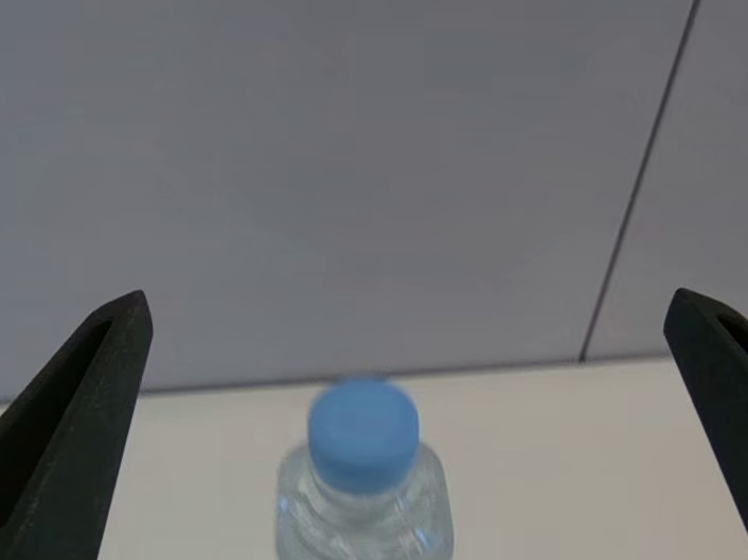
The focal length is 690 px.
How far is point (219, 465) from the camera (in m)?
0.40
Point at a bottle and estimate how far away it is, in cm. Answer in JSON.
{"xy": [362, 504], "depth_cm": 20.7}
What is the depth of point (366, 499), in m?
0.21
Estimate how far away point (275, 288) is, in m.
0.39
